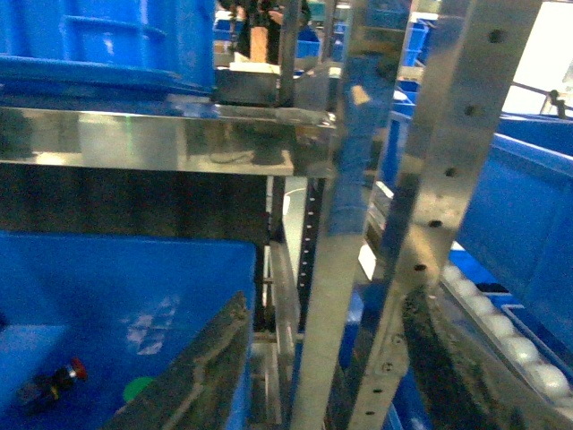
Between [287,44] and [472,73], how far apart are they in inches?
22.20

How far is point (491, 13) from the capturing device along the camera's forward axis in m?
0.229

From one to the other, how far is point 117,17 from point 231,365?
0.200m

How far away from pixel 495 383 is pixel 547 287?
43.5cm

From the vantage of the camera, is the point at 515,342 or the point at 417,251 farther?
the point at 515,342

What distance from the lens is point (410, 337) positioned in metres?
0.093

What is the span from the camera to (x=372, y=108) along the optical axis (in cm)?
24.1

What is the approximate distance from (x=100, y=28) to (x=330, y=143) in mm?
150

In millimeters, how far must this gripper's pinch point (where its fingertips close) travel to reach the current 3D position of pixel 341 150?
160

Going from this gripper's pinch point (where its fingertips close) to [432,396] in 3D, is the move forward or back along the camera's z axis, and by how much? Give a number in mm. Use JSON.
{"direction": "back", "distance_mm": 21}

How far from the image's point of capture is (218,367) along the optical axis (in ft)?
0.246

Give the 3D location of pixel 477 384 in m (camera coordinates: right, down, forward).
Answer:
(0.034, 0.030, 0.065)

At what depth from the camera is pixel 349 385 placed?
1.465 ft

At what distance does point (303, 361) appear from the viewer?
333 mm

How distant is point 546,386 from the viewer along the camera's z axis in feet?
1.110

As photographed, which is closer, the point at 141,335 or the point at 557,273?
the point at 557,273

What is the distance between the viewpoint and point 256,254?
0.574 meters

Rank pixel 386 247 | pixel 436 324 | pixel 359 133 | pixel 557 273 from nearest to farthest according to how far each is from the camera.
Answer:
pixel 436 324 → pixel 359 133 → pixel 386 247 → pixel 557 273

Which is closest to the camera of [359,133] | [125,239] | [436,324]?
[436,324]

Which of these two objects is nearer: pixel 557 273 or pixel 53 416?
pixel 557 273

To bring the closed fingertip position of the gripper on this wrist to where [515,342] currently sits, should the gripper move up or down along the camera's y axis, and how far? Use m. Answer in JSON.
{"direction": "down", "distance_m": 0.106}

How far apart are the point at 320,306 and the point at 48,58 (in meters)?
0.249

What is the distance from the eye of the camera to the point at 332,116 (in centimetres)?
28.5

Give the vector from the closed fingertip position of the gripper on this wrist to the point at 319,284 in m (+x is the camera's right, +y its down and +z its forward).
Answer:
(0.013, 0.028, 0.193)

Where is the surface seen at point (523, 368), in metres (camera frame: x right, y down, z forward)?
(0.231, 0.147, 0.356)

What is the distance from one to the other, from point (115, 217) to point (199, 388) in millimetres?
564

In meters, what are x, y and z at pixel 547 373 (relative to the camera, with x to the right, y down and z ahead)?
(0.253, 0.150, 0.353)
